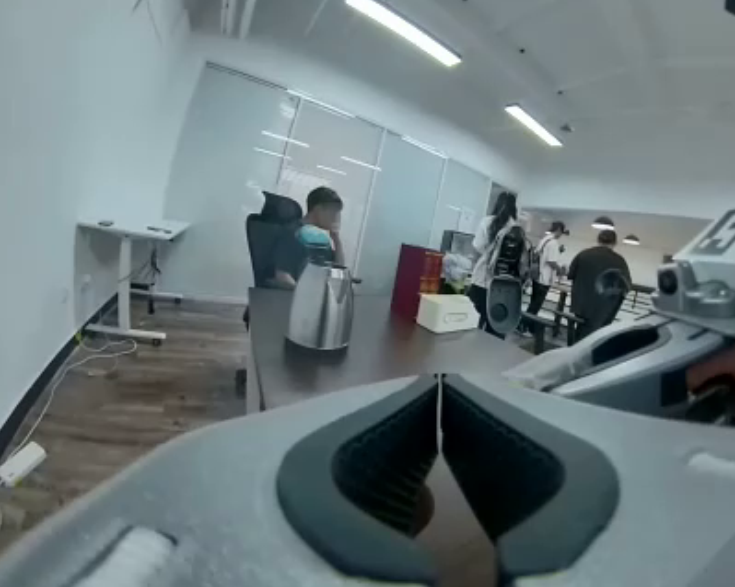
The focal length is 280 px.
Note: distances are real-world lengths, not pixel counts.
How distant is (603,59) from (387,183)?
3.224 metres

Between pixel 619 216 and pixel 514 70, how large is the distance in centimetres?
295.2

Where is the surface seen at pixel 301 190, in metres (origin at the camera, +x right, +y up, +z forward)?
(-0.761, 1.101, 2.984)

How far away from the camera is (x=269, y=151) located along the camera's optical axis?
8.937 ft

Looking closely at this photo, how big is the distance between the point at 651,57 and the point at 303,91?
13.475 ft

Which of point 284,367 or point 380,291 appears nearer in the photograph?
point 284,367

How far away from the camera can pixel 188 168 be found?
2.454 metres

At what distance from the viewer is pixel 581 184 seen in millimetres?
3571

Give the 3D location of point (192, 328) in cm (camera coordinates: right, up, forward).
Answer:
(-145.4, -32.2, 229.3)

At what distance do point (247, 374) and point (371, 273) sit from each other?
2600 millimetres

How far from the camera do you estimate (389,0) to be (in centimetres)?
196.9

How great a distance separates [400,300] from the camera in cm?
111.5

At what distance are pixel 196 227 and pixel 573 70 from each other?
4824 mm

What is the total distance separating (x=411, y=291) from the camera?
1062mm

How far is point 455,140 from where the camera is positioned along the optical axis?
11.774 feet

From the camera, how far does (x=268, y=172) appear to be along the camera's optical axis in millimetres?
2785

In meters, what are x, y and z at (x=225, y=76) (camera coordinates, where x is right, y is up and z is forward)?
(-1.579, 2.068, 2.282)

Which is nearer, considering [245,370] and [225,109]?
[245,370]

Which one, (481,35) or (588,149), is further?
(588,149)

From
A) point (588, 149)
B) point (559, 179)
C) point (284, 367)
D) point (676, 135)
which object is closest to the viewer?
point (284, 367)

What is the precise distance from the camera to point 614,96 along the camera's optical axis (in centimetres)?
223.7

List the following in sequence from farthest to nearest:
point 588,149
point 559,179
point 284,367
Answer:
1. point 559,179
2. point 588,149
3. point 284,367

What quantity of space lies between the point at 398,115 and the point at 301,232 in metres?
3.265
